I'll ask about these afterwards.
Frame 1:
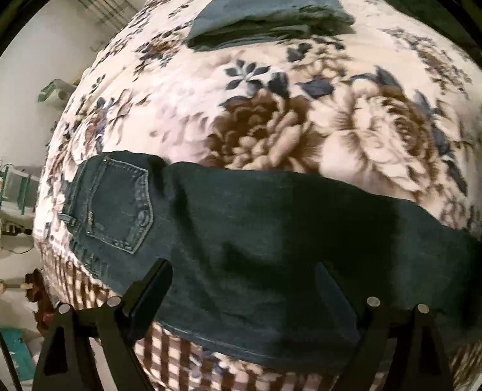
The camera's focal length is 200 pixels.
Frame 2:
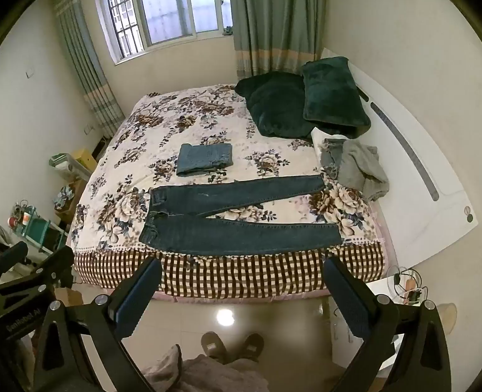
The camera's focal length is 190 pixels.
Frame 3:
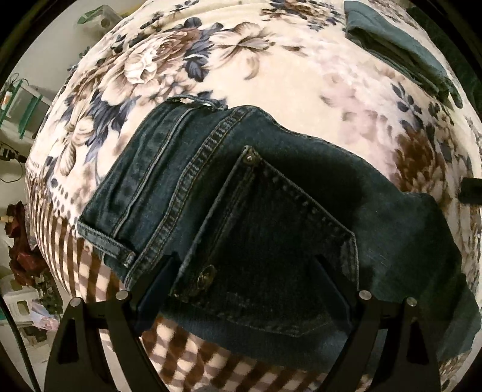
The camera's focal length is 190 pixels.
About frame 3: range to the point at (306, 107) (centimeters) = 15.5
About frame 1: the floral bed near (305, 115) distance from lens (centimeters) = 21.0
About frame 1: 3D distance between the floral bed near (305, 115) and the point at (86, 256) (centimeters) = 35.4
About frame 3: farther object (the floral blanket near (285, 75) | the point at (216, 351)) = floral blanket near (285, 75)
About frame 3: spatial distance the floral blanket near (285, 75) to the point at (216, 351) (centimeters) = 28.6
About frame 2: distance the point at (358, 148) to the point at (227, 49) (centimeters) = 157.7
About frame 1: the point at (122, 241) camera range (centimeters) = 20.1
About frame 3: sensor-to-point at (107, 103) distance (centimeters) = 18.4
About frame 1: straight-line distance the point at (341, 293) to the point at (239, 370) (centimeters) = 17.9
